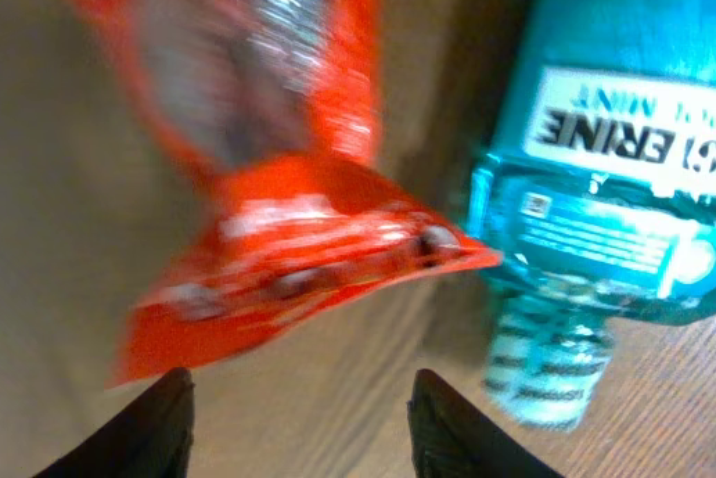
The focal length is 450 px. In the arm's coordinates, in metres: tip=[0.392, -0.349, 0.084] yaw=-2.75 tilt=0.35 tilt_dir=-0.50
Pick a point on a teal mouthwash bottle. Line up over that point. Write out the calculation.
Teal mouthwash bottle: at (608, 187)
Where the gripper would land: (348, 282)
Offset right in the image: about 0.074 m
Offset up in the image: about 0.042 m
Image right, in the arm's axes = (cos(yaw), sin(yaw)) = (cos(-2.75), sin(-2.75)) = (-0.924, -0.382)
Image up, in the arm's axes = (-sin(yaw), cos(yaw)) = (0.382, -0.924)
Move = offset right * image right + offset up * image up = 0.074 * (-0.924, -0.382) + 0.042 * (0.382, -0.924) = (-0.052, -0.067) m
Goal = tip + move = (0.392, -0.349) + (-0.052, -0.067) = (0.340, -0.416) m
Length of the move = sqrt((-0.052)^2 + (-0.067)^2) = 0.085 m
Lined up to begin with (within 0.02 m)? 0.085 >= 0.02, so no
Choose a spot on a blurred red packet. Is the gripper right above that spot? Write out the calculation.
Blurred red packet: at (277, 243)
Where the gripper would land: (348, 282)
Offset right in the image: about -0.013 m
Offset up in the image: about 0.025 m
Image right, in the arm's axes = (cos(yaw), sin(yaw)) = (cos(-2.75), sin(-2.75)) = (-0.924, -0.382)
Image up, in the arm's axes = (-sin(yaw), cos(yaw)) = (0.382, -0.924)
Move = offset right * image right + offset up * image up = -0.013 * (-0.924, -0.382) + 0.025 * (0.382, -0.924) = (0.022, -0.018) m
Goal = tip + move = (0.392, -0.349) + (0.022, -0.018) = (0.414, -0.367) m
Length of the move = sqrt(0.022^2 + (-0.018)^2) = 0.028 m
Lined up (within 0.02 m)? 0.028 >= 0.02, so no
